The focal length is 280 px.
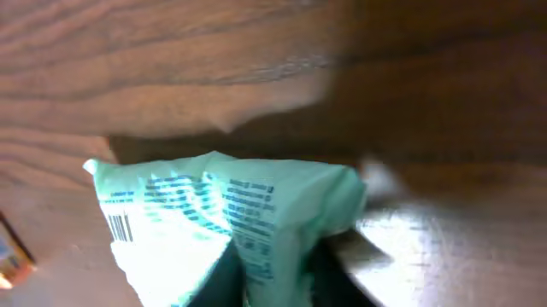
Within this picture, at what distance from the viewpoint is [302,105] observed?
0.084m

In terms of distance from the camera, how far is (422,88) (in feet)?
0.226

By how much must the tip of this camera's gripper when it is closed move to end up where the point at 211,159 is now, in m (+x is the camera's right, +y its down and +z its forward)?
(-0.021, -0.032, 0.004)

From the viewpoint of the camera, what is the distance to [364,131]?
0.261 ft

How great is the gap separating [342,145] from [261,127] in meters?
0.027

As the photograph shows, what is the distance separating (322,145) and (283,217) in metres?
0.029

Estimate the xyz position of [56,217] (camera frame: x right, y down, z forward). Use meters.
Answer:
(-0.150, 0.045, 0.192)

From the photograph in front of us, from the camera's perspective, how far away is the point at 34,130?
15.4 cm

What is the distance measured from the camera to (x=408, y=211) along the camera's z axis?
0.277ft

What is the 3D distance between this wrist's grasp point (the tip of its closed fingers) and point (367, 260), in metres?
0.035

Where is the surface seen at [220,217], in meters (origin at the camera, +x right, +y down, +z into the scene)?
(-0.017, 0.022, 0.095)

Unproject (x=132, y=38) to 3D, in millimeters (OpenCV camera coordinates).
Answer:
(-49, -41, 98)

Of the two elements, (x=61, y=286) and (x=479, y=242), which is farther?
(x=61, y=286)

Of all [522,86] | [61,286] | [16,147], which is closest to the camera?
[522,86]

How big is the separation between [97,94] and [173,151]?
0.043 m

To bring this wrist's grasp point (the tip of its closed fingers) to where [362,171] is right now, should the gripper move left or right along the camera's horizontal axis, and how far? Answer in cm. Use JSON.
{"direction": "right", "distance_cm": 2.8}

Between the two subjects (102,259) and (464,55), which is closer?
(464,55)

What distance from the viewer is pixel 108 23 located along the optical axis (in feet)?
0.328

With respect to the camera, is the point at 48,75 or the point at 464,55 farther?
the point at 48,75

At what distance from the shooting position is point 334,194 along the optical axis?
75 millimetres

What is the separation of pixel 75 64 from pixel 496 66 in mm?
145

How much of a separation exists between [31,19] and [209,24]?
0.295 ft

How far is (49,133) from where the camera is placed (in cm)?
14.9

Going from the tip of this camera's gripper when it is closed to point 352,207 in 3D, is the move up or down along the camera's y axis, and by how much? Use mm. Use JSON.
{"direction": "up", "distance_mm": 18}

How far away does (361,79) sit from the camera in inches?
2.91

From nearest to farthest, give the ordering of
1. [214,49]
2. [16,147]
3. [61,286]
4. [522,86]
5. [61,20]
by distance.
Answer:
1. [522,86]
2. [214,49]
3. [61,20]
4. [16,147]
5. [61,286]

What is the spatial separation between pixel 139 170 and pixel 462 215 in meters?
0.113
